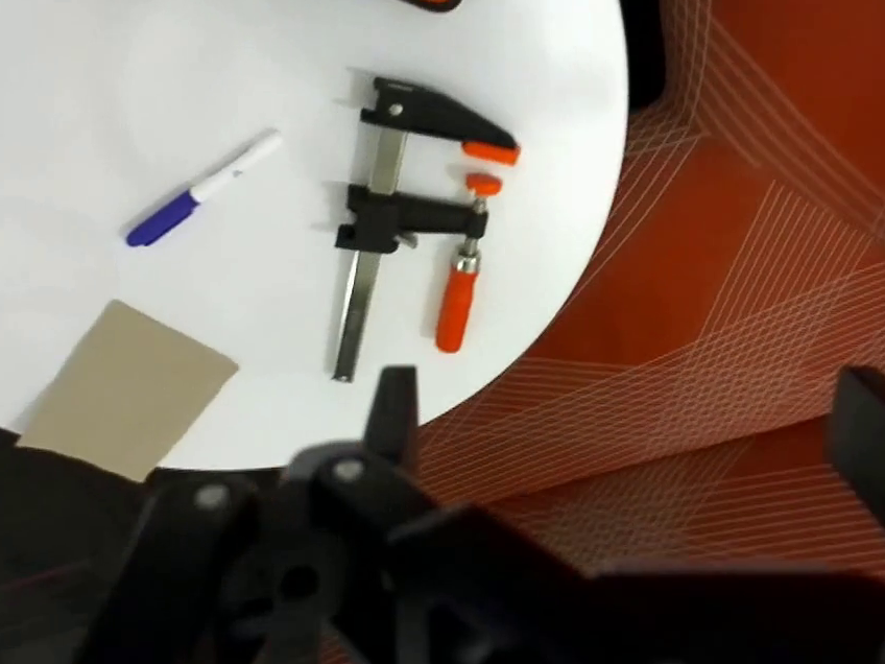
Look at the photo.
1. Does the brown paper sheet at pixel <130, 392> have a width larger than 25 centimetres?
no
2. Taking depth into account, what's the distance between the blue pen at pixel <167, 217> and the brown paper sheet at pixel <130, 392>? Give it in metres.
0.171 metres
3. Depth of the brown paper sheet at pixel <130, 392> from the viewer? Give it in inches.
24.4 inches
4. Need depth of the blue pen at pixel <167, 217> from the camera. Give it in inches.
20.9 inches
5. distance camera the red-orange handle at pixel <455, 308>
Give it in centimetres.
60.1 centimetres
